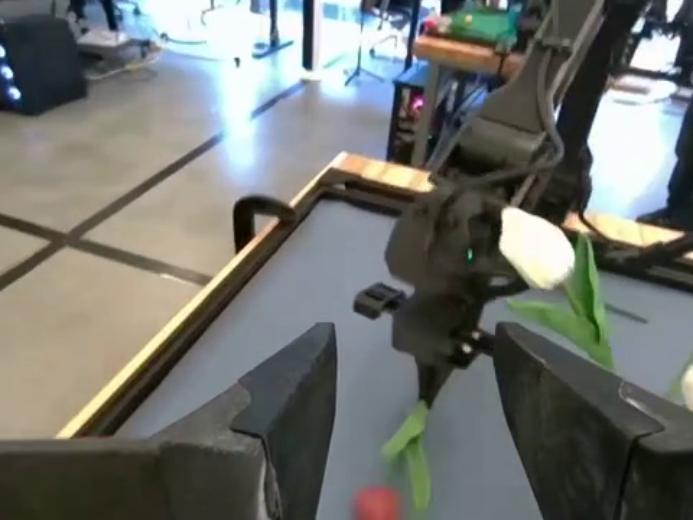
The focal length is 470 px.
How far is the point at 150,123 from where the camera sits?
3106 millimetres

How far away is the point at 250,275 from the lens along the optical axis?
0.634 metres

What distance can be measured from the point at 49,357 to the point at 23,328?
186 mm

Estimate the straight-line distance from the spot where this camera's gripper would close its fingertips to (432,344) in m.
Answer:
0.266

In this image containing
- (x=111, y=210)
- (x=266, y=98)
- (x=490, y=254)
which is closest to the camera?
(x=490, y=254)

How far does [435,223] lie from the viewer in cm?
32.9

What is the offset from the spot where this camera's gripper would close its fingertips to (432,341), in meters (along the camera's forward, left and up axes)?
(0.256, -0.052, -0.044)

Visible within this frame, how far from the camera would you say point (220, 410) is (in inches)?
2.62

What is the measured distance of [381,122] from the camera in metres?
3.442

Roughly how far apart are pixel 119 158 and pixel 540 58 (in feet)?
9.071

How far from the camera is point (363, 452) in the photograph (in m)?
0.441

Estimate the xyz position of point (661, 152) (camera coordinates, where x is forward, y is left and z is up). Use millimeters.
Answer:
(3389, -2392, 816)

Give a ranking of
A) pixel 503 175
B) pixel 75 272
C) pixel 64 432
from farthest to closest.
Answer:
pixel 75 272 > pixel 64 432 > pixel 503 175

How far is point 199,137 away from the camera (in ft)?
9.805

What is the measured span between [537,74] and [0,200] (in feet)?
8.558

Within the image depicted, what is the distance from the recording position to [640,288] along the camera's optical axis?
67.0 cm

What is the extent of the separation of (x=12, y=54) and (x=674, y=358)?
3572 millimetres

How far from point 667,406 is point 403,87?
112.35 inches

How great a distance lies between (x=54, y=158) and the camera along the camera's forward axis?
2.651 metres

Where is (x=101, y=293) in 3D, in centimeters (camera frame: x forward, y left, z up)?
(181.5, 92.4, -12.9)

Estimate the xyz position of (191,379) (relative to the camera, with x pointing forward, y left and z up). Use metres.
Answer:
(0.497, 0.162, -0.125)

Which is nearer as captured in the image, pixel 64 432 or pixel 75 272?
pixel 64 432

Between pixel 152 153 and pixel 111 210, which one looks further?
pixel 152 153

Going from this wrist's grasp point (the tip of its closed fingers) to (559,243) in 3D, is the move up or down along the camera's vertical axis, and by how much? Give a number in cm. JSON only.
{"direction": "up", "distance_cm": 2.9}

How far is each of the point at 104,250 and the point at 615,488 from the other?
7.332 ft

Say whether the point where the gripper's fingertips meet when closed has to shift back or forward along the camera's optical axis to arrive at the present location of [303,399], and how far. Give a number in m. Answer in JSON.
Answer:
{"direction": "back", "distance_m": 0.033}

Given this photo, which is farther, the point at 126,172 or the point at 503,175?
the point at 126,172
